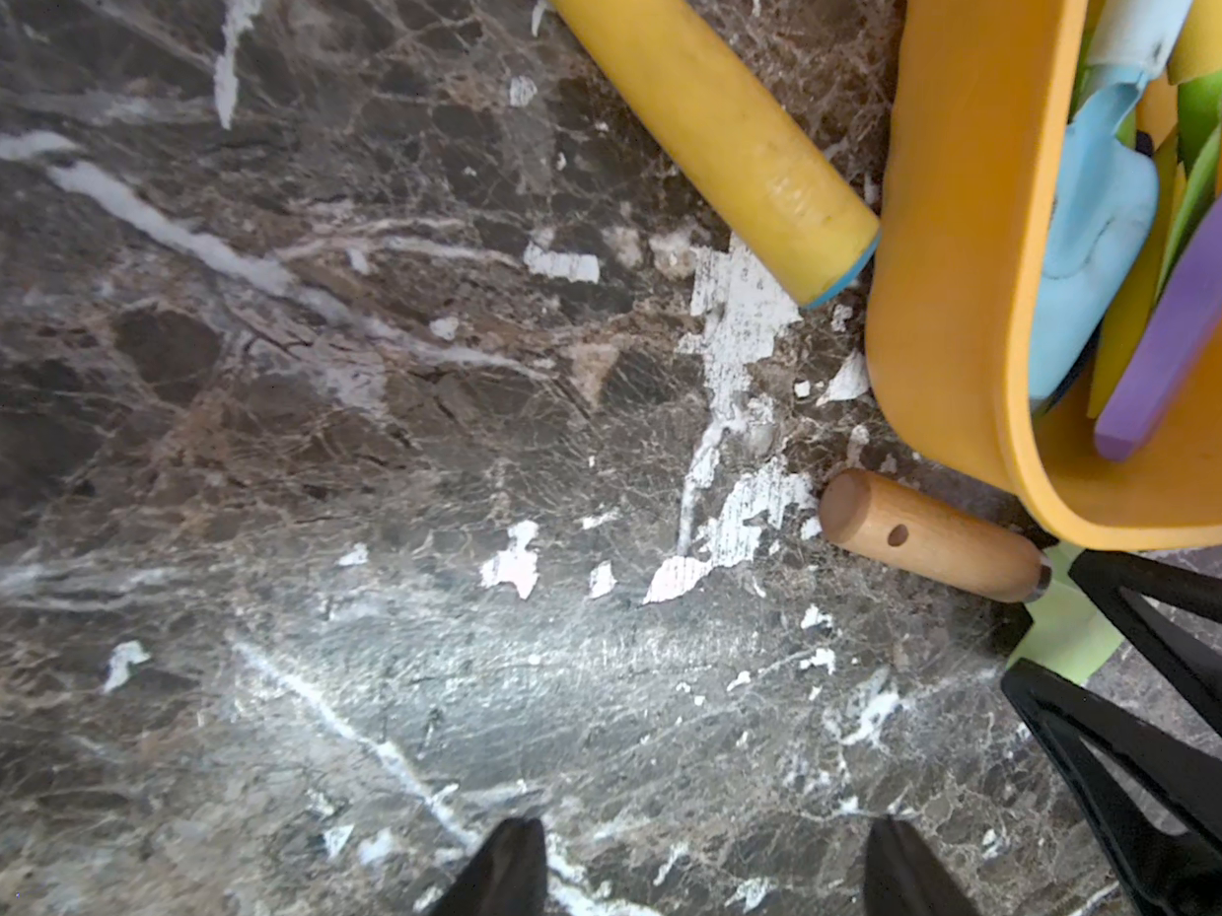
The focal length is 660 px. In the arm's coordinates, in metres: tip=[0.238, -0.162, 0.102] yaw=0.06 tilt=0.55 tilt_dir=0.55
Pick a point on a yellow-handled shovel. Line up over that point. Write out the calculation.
Yellow-handled shovel: pixel (679, 97)
Where the gripper would land: (539, 614)
Error right in the picture ≈ 0.029 m
Error up in the picture ≈ 0.111 m
Picture right, in the arm's axes = (cos(yaw), sin(yaw)) = (cos(0.06), sin(0.06)) = (0.998, 0.060)
Picture up, in the arm's axes = (-sin(yaw), cos(yaw)) = (-0.060, 0.998)
Move = error right × picture right + error up × picture up = 0.029 × (0.998, 0.060) + 0.111 × (-0.060, 0.998) = (0.022, 0.113) m
Target = tip + move = (0.238, -0.162) + (0.022, 0.113) = (0.260, -0.049) m
Length of the move = √(0.022² + 0.113²) = 0.115 m
Lined up before the move (within 0.02 m)? 0.115 ≥ 0.02, so no
